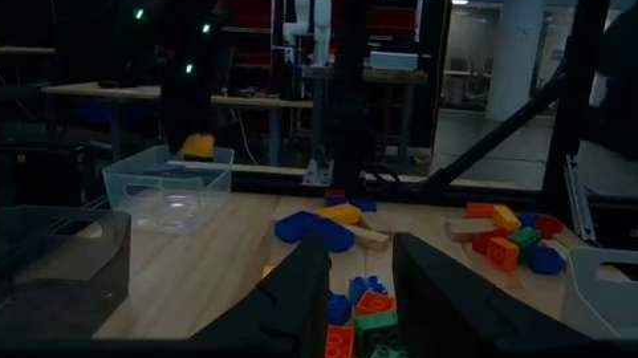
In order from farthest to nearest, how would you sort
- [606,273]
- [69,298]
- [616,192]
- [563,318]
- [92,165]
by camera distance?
[92,165] → [616,192] → [606,273] → [563,318] → [69,298]

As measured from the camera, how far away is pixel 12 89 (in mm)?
3033

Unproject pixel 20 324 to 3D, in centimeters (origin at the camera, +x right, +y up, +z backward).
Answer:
(-20.3, -9.9, -29.2)

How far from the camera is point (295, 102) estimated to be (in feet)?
8.88

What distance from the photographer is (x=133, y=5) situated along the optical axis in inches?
20.52

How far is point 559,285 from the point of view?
19.88 inches

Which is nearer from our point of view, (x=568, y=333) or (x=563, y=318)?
(x=568, y=333)

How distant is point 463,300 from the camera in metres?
0.07

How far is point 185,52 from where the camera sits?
1.878ft

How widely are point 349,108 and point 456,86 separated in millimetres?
3497

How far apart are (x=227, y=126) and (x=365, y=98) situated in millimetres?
2868

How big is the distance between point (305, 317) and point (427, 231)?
611 millimetres

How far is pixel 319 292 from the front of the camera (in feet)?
0.25

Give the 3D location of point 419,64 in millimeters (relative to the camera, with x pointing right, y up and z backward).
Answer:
(717, 815, -3041)

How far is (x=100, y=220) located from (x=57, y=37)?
356.1 centimetres

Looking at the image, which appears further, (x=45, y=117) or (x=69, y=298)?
(x=45, y=117)

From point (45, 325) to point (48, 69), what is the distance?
372.5 cm

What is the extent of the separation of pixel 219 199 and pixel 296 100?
2.16 metres

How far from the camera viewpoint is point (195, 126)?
59.6 centimetres

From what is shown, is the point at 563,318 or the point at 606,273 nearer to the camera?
the point at 563,318

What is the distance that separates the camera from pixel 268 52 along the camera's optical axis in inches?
117.93

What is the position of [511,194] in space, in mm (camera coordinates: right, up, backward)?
(362, -29, -798)

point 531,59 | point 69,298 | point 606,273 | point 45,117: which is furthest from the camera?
point 531,59
